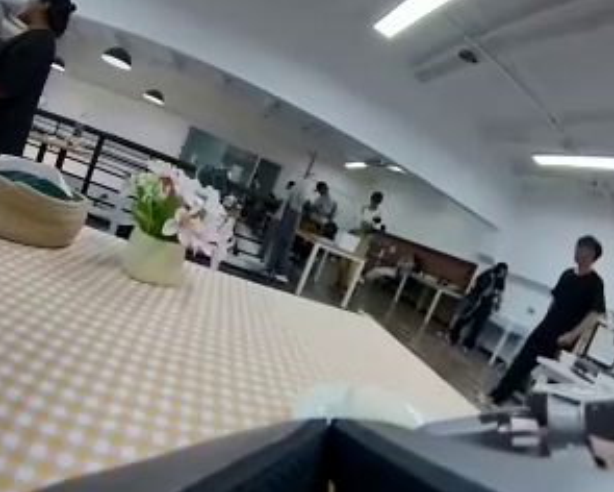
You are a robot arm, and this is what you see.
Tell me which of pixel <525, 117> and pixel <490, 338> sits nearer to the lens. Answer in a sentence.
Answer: Checking pixel <525, 117> against pixel <490, 338>, the one with less depth is pixel <525, 117>.
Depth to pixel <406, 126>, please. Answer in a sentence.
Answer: Seen from the camera, pixel <406, 126> lies at a depth of 4.05 metres.
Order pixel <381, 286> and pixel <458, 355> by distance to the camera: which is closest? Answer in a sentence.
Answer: Of pixel <381, 286> and pixel <458, 355>, the lower depth value goes to pixel <458, 355>.
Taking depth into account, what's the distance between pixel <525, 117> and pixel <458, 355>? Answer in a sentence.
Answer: distance from pixel <525, 117> to pixel <458, 355> is roughly 3.42 metres
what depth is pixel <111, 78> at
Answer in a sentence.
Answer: Pixel <111, 78> sits 4.59 metres from the camera.
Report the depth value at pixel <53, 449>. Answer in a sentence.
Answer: Seen from the camera, pixel <53, 449> lies at a depth of 0.15 metres.
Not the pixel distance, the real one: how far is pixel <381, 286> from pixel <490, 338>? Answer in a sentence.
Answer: Measured in 3D, the distance from pixel <381, 286> to pixel <490, 338> is 2.20 metres.
